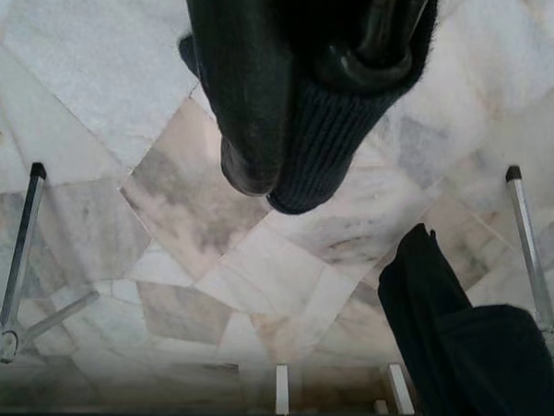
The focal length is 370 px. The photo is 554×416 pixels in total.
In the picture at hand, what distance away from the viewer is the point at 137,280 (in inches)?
39.61

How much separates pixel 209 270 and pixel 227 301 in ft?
0.428

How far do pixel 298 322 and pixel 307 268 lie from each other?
0.755 ft

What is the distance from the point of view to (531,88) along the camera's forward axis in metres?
0.716

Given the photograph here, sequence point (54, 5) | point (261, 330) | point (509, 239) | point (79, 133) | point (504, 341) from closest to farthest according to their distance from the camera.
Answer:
point (504, 341)
point (54, 5)
point (79, 133)
point (509, 239)
point (261, 330)

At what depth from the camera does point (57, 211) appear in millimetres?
870

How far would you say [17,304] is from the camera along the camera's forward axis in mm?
732

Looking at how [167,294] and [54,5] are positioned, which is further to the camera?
[167,294]

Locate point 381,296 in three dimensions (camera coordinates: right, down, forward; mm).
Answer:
(224, 191, 787)

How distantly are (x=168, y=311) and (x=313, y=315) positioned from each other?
0.436 m

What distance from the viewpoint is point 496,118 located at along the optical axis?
749 millimetres

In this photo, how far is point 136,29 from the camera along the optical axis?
65.3cm

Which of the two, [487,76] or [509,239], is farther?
[509,239]

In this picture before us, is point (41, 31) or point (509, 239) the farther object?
point (509, 239)

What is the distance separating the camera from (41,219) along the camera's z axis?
0.882m

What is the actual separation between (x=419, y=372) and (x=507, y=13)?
63.8 centimetres

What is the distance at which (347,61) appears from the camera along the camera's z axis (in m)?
0.084

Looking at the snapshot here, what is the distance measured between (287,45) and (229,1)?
16mm

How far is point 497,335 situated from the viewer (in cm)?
44.9

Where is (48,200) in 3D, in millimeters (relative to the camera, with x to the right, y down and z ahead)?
(-536, -17, 853)

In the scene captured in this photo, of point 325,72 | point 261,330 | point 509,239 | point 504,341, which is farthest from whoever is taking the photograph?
point 261,330

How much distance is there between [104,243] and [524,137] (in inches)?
39.56

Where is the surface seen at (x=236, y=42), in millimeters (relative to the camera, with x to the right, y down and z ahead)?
(-9, -38, 85)
